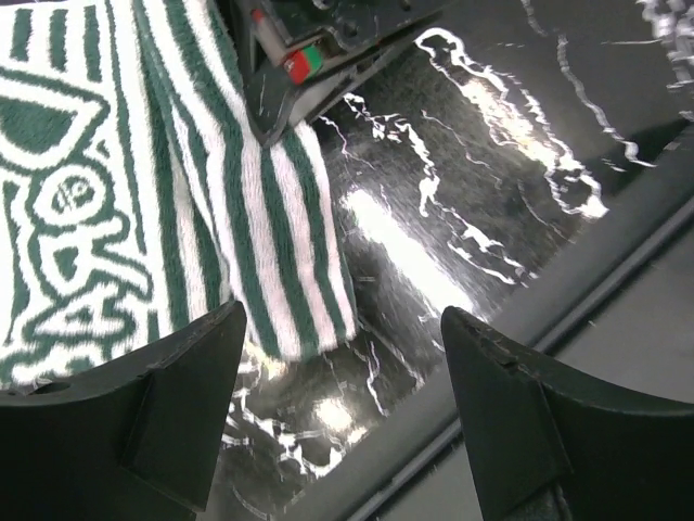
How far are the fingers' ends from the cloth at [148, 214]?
Something like 0.124 metres.

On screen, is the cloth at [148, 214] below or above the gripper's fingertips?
The cloth at [148, 214] appears above the gripper's fingertips in the image.

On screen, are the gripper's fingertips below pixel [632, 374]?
No.

